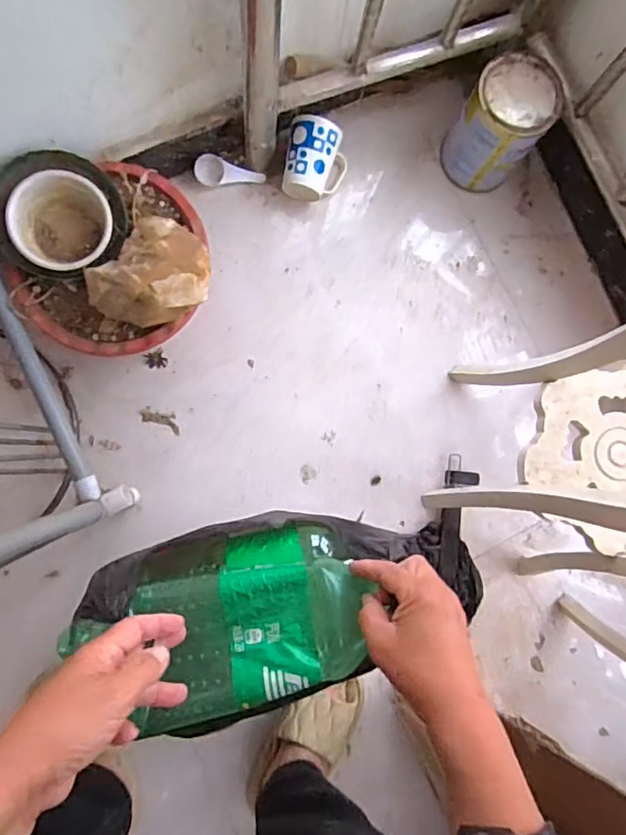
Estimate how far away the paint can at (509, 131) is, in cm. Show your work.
Edges: (538, 57), (463, 190)
True span ≈ 24.1 cm
Span in pixels = √((538 - 463)² + (190 - 57)²) = 153 px
Focal length ≈ 570 px
Distance from the camera = focal length · true span / span in pixels = 570 · 24.1 / 153 = 89.8 cm
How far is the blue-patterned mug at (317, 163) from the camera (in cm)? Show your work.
Edges: (314, 114), (314, 201)
True span ≈ 14.1 cm
Span in pixels = 201 - 114 = 87 px
Distance from the camera = focal length · true span / span in pixels = 570 · 14.1 / 87 = 92.4 cm
